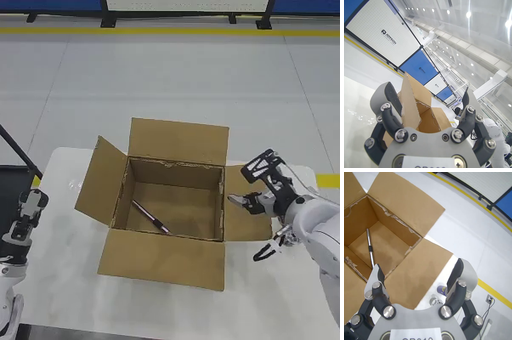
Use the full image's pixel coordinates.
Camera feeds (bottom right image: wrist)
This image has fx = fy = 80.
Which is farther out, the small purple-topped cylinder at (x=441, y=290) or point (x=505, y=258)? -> point (x=505, y=258)
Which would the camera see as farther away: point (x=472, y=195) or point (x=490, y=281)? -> point (x=472, y=195)
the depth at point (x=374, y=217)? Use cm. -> 37.9 cm
